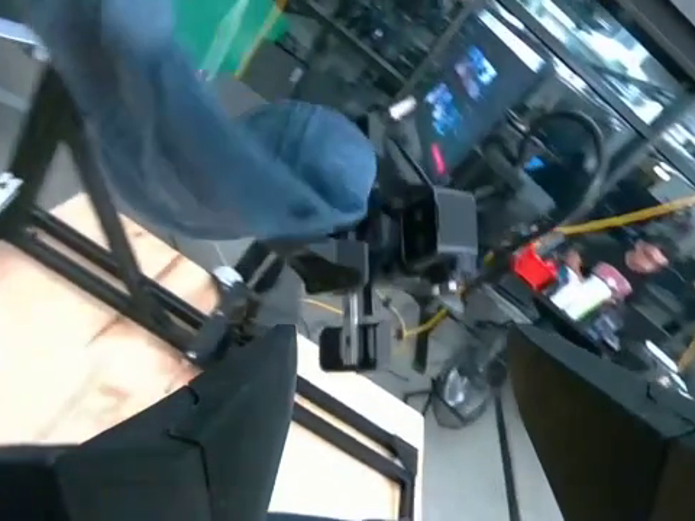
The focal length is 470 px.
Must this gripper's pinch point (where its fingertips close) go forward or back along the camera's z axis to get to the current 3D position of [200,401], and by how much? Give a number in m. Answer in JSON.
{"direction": "back", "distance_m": 0.040}

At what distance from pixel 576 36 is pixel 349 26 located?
1588 millimetres

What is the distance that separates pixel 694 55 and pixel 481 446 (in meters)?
2.752

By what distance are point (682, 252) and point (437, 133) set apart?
3.293 metres

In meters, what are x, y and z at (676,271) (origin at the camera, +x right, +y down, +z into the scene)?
(2.528, 0.083, 3.486)

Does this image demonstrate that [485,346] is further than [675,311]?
No

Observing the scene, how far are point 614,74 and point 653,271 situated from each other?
4.411 ft

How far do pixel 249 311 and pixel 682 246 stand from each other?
378.6 cm

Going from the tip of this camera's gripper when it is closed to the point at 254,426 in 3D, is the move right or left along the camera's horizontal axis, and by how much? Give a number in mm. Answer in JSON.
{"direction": "left", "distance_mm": 30}

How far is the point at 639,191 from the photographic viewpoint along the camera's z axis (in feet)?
10.856

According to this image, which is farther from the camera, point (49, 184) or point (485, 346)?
point (485, 346)

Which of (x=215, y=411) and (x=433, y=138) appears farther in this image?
(x=433, y=138)

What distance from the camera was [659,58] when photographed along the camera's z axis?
2.966 meters

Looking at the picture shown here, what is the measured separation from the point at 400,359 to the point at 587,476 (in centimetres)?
248.8

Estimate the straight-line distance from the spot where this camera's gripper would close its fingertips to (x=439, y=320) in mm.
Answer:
2981

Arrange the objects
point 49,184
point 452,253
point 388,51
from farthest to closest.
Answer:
point 388,51 > point 49,184 > point 452,253

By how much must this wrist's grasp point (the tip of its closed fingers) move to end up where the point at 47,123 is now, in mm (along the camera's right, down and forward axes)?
(-379, -184, 469)

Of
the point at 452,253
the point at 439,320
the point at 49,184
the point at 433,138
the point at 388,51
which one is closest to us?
the point at 452,253

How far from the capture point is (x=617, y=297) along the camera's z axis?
2463 mm

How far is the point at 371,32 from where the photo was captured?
3.467m

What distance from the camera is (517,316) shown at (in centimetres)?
363.1

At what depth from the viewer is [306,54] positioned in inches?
140.59

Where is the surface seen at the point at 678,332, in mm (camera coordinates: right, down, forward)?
(2559, 555, 3511)

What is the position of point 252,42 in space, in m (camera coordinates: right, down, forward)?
(-0.627, -1.445, 3.124)

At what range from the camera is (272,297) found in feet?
2.248

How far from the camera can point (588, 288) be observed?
2.304 metres

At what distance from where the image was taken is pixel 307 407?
0.785 m
